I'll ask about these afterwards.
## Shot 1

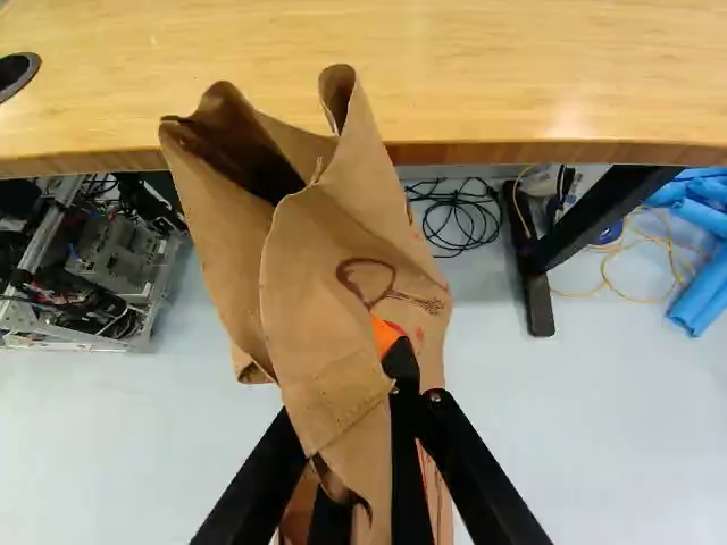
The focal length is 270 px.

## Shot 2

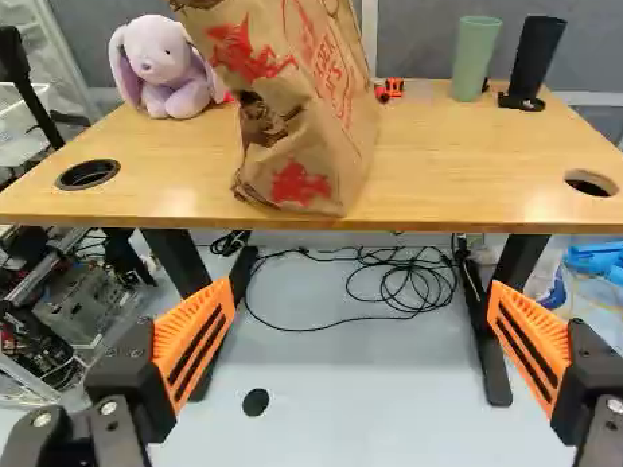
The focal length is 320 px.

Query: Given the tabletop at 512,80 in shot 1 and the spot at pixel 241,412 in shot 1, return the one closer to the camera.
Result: Looks like the tabletop at 512,80 in shot 1.
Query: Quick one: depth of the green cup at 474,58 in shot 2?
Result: 64.8 centimetres from the camera.
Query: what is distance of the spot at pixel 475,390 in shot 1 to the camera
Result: Its depth is about 78.4 centimetres.
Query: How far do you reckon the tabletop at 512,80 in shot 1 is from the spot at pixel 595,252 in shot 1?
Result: Looks like 99.7 centimetres.
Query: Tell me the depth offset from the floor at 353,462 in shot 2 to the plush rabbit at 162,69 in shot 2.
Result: My estimate is -17.3 centimetres.
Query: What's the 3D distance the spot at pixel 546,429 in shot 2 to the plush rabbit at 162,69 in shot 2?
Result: I'd say 128.5 centimetres.
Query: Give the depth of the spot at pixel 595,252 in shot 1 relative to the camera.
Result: Approximately 94.5 centimetres.
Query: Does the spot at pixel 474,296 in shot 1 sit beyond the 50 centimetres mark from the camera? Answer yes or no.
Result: yes
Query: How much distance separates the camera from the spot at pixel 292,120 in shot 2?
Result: Approximately 35.2 centimetres.
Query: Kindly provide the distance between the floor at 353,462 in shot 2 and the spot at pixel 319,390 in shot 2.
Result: Somewhere around 20.3 centimetres.
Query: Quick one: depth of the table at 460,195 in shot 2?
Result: I'd estimate 46.4 centimetres.
